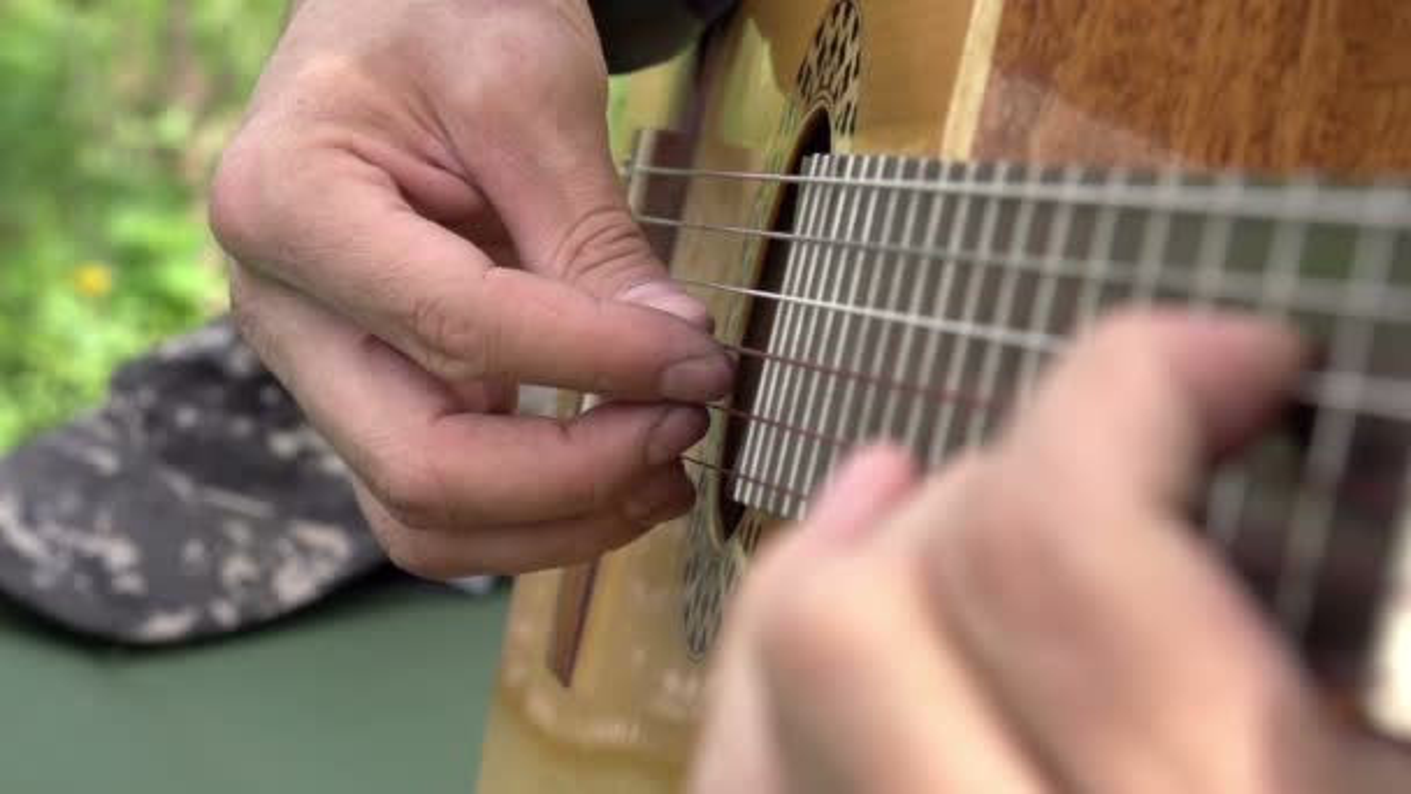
The fret wire at (x=1330, y=449) is at a depth of 31 centimetres.
Of the fret wire at (x=1330, y=449) and the guitar soundhole, the bigger one in real life is the guitar soundhole.
The photo places the guitar soundhole at a depth of 53 centimetres.
A straight line from the guitar soundhole at (x=766, y=326) to the fret wire at (x=1330, y=449) would be 23 centimetres long.
